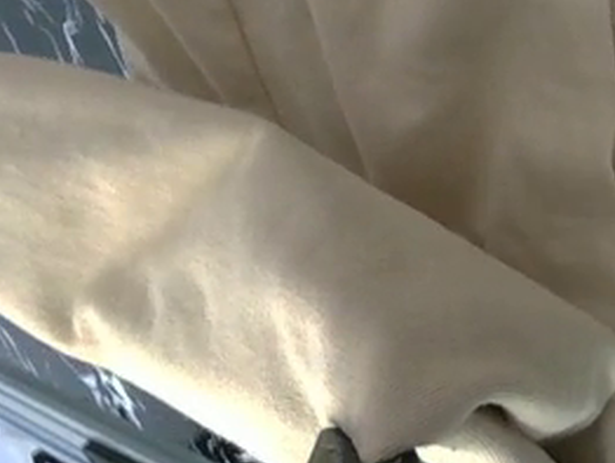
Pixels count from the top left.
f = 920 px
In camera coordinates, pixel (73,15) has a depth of 35.7 centimetres.
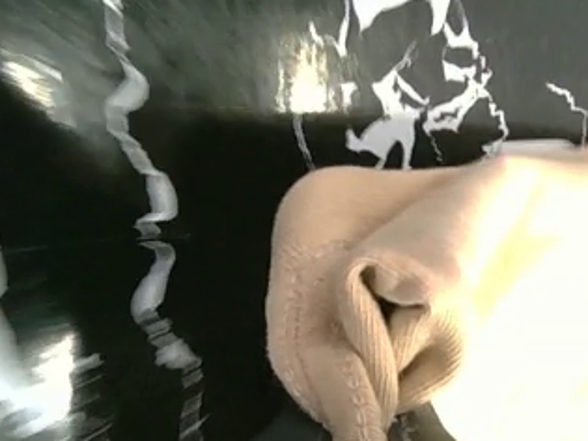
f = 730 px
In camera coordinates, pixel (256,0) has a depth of 15.3 centimetres.
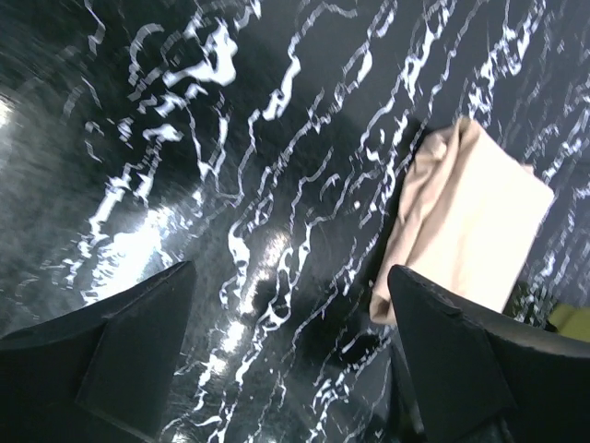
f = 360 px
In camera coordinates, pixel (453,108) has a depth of 37.7 centimetres.
